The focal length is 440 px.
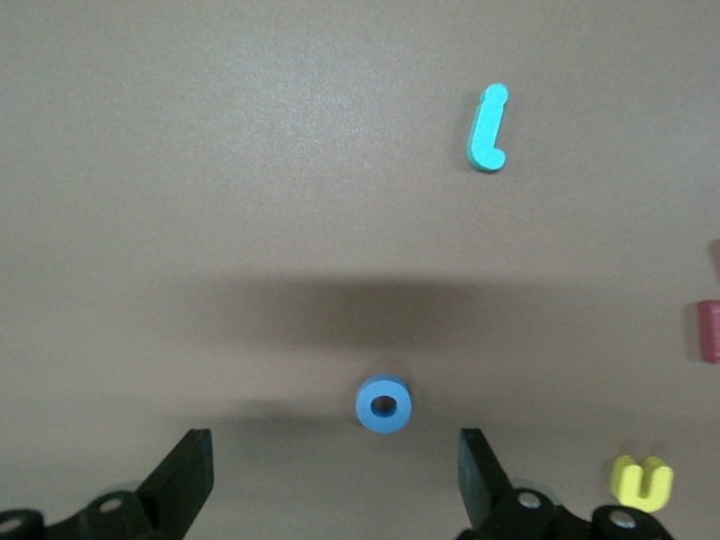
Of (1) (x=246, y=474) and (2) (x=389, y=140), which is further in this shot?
(1) (x=246, y=474)

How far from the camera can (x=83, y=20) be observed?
6.72 inches

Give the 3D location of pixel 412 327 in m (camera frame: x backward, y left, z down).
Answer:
(-0.193, -0.022, 0.023)

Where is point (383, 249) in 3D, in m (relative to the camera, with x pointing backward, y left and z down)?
(-0.187, -0.008, -0.011)

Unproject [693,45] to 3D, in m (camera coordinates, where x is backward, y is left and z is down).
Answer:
(-0.178, -0.135, -0.094)

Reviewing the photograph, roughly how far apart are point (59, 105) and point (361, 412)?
179mm

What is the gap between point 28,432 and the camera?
19.4cm

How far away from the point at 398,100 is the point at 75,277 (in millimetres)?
156

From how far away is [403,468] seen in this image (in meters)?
0.20

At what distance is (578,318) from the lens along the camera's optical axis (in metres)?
0.19

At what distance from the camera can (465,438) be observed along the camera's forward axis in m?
0.14

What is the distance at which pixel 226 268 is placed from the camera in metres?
0.19

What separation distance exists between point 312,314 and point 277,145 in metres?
0.07

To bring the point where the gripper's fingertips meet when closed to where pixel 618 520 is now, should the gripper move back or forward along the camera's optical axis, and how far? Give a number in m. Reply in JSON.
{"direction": "back", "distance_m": 0.069}

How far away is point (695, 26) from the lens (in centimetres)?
17.7

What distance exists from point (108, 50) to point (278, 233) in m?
0.10

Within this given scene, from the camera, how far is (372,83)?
6.97 inches

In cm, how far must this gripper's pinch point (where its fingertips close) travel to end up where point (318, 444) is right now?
4.0

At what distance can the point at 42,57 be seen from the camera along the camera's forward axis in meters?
0.17

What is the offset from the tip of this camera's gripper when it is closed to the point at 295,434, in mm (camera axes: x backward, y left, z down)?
(-34, 21, 11)

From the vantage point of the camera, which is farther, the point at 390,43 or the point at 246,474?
the point at 246,474

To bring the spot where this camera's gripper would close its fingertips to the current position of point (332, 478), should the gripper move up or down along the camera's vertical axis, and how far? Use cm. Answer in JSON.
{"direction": "down", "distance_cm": 3.3}

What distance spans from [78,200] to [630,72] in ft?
0.77

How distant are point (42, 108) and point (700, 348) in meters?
0.30
